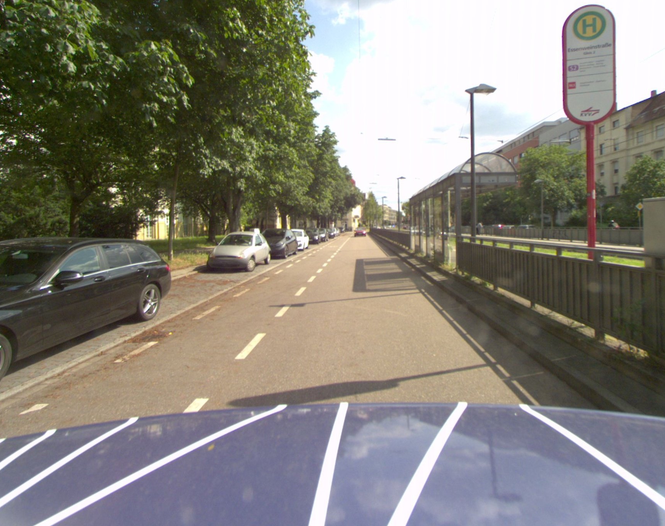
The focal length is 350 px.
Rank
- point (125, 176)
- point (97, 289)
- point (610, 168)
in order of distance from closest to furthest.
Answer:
point (97, 289)
point (125, 176)
point (610, 168)

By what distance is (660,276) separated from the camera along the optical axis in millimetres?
2826

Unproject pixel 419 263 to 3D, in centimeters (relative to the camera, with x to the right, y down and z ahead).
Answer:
(344, -3, 1378)

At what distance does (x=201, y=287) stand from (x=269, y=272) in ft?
11.7

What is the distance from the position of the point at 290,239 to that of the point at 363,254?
425 centimetres

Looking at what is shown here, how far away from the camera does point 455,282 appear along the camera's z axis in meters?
8.54

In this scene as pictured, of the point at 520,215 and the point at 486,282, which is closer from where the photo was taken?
the point at 486,282

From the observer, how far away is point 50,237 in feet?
78.1

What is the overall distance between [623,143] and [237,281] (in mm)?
62142

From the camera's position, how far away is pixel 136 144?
12.2m

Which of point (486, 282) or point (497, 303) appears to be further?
point (486, 282)

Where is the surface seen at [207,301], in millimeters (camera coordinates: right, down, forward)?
(-2983, 899, 8658)

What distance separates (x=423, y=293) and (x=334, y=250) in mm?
16628

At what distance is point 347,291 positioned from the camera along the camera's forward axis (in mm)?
9246

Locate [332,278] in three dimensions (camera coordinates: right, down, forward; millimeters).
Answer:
(-11, 476, 11456)

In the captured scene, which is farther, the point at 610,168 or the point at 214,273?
the point at 610,168

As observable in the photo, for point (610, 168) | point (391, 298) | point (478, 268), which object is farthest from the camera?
point (610, 168)

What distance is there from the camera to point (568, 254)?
16.8m

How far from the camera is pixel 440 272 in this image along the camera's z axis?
33.3 feet

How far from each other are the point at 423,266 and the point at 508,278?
22.4ft

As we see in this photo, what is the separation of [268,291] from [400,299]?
3788mm

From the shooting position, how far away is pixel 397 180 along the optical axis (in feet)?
75.7

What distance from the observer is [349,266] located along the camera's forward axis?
1503 cm
